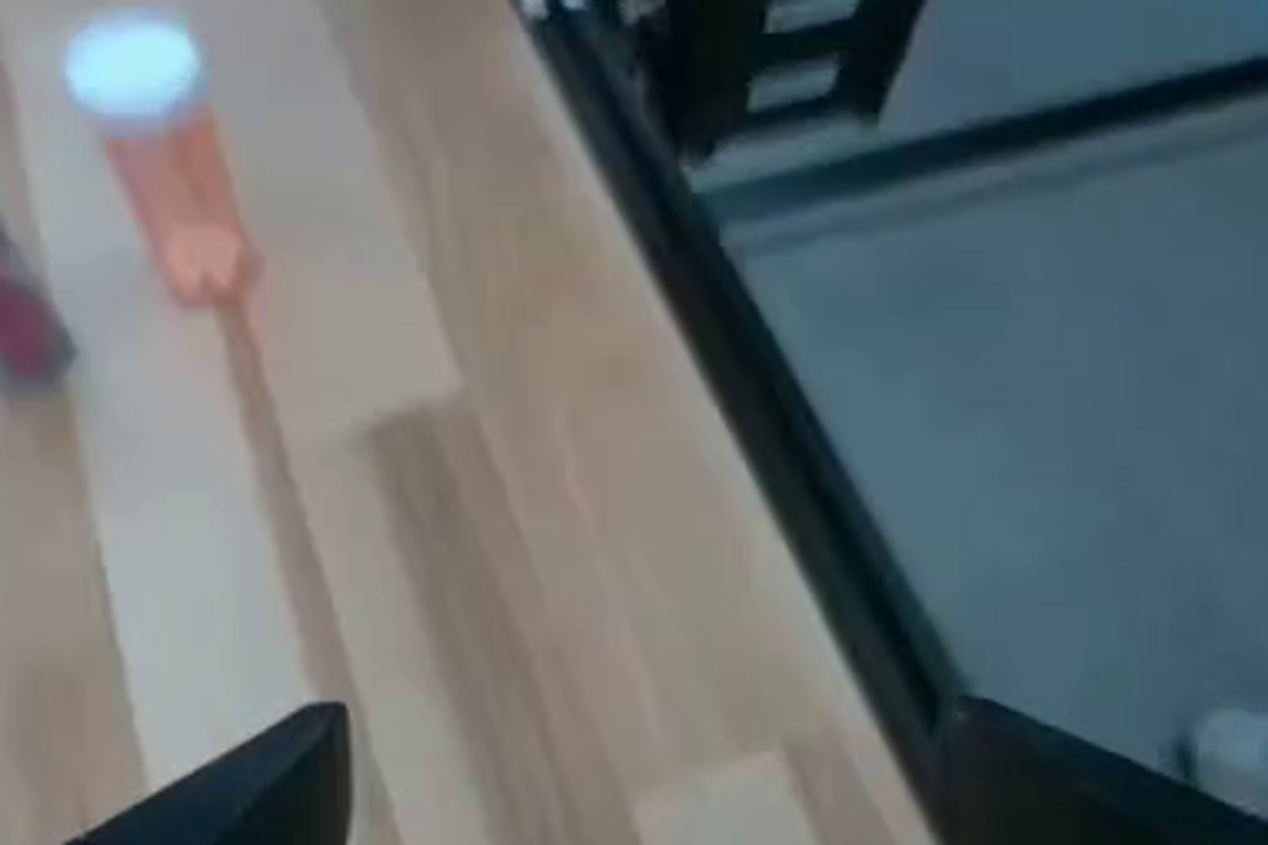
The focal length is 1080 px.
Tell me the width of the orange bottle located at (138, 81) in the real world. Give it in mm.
roughly 24 mm
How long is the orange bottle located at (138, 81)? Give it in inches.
roughly 2.5 in
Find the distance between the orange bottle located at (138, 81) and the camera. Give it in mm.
roughly 212 mm
